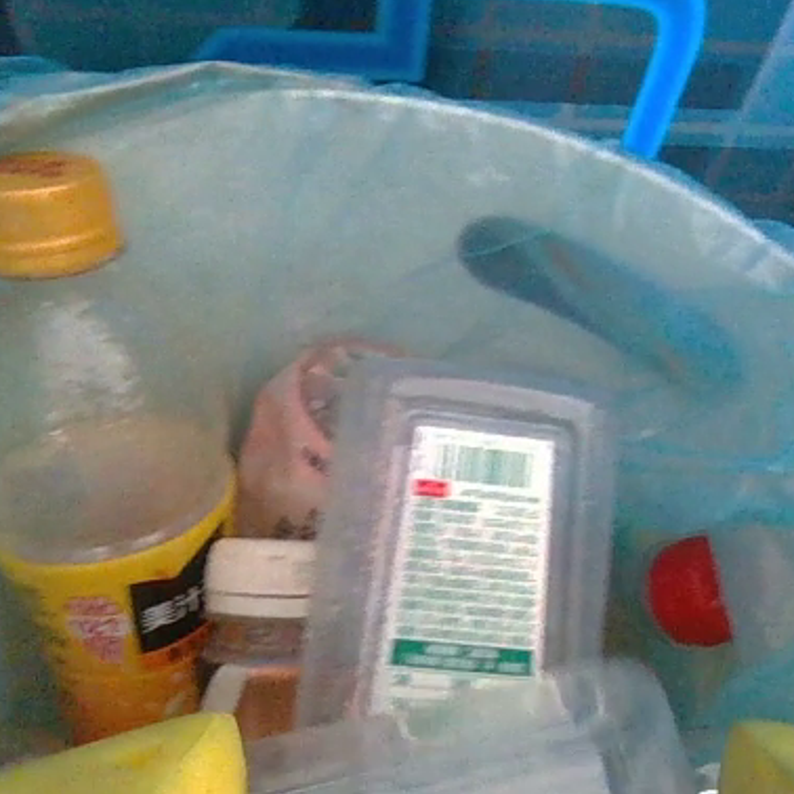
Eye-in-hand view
**Which vertical edge of the frame is the closest one to the red cap at pixel 685,603, left or right?**
right

**After turning the image a quarter turn clockwise, would the plastic bottle at pixel 87,410 sit above or below the red cap at pixel 685,603?**
above

**Suppose a half-photo thumbnail must include the plastic bottle at pixel 87,410. Which half, right or left, should it show?**
left

**Suppose the wrist-camera picture is spun 180 degrees. Of the plastic bottle at pixel 87,410 or the red cap at pixel 685,603, which ends up closer to the image's top?**
the red cap

